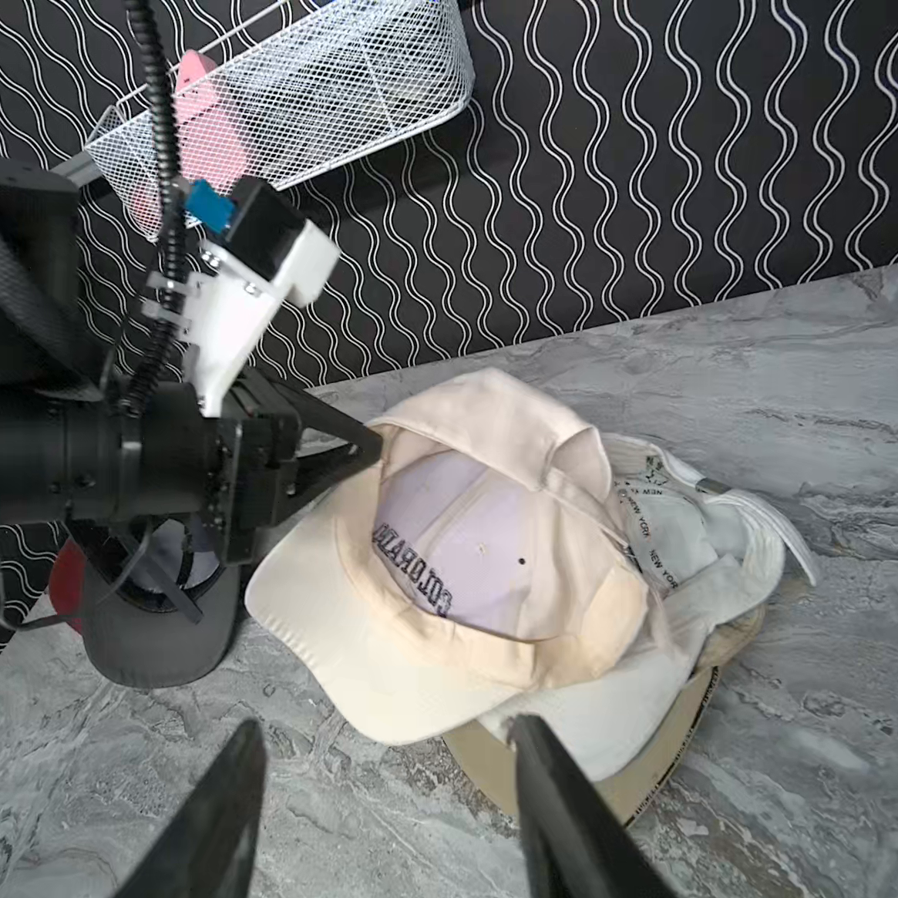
Tracing a straight line with your finger from the lavender cap at pixel (459,540) toward the tan brim at pixel (665,773), do you move right or left?
[A] right
[B] left
Answer: [A] right
If I crop the image to keep only what lies left of the gripper, will the lavender cap at pixel (459,540) still be in the crop?
[A] no
[B] yes
Answer: [A] no
Rotate the picture 90 degrees anticlockwise: which edge, bottom or top, is the white cap at pixel (719,553) now closer to?
[A] bottom
[B] top
Answer: [B] top
If the photo is revealed on screen with a downward wipe, which of the tan brim at pixel (665,773) or the lavender cap at pixel (459,540) shows up first?
[A] the lavender cap
[B] the tan brim
Answer: [A] the lavender cap
